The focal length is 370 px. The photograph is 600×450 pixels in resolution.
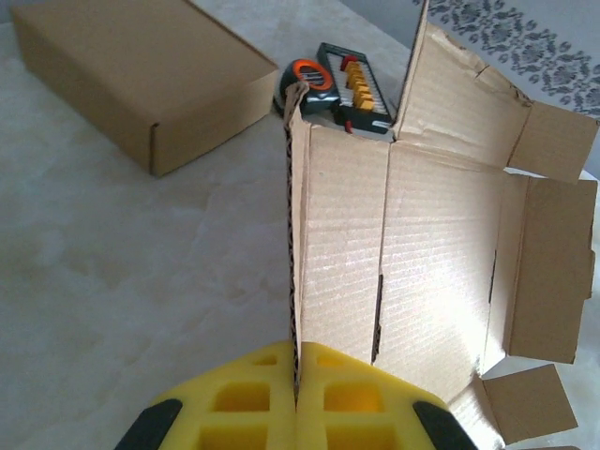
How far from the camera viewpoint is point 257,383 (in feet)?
0.233

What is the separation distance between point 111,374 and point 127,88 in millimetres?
192

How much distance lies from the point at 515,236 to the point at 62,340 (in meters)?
0.301

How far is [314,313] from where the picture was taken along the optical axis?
120 millimetres

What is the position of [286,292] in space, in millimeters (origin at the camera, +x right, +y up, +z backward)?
(-5, -47, -273)

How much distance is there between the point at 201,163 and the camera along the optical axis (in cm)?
31.5

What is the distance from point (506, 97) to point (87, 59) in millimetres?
280

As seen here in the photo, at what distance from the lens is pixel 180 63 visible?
0.299 meters

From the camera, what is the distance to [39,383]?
192 millimetres

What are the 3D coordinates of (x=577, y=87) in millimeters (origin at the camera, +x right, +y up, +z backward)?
(444, 219, -570)

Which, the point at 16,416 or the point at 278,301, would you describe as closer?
the point at 16,416

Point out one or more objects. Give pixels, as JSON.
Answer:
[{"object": "tape measure", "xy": [302, 77]}]

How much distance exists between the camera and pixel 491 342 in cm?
26.2

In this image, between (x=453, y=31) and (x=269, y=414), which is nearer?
(x=269, y=414)

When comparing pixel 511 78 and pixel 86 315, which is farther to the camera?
pixel 511 78

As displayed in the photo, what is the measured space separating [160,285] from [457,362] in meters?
0.195

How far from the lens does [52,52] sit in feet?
0.896

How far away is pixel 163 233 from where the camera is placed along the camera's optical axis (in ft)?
0.871
